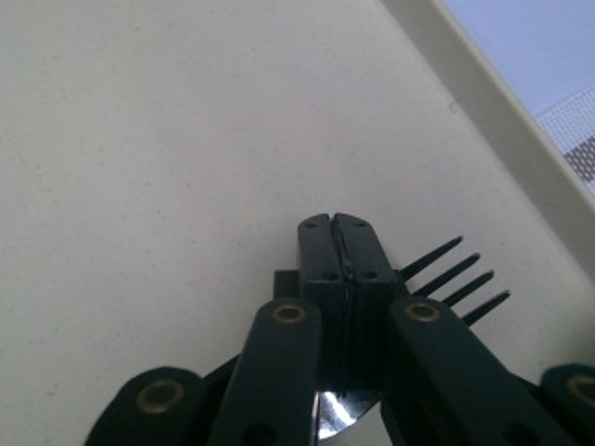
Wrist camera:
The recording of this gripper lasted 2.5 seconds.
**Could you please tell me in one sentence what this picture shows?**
A black gripper is held over a pale, cream-coloured tray, with the dark tines of a fork sticking out to its right and a shiny metal piece partly visible beneath it.

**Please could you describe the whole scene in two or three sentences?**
The view looks down past the dark jaws and jointed arms of a gripper onto a plain, off-white tray. Four fork tines show to the right of the jaws, and a shiny, reflective piece of metal is partly hidden below them. The raised edge of the tray runs across the upper right, with a bluish surface and a patterned patch beyond it.

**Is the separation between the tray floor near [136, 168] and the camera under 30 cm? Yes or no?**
yes

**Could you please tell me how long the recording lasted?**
The recording lasted 2.5 seconds.

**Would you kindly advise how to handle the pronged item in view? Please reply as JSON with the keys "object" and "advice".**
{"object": "fork", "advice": "Grip it by the handle rather than the tines, and keep the pointed ends from scraping the surface or poking anyone."}

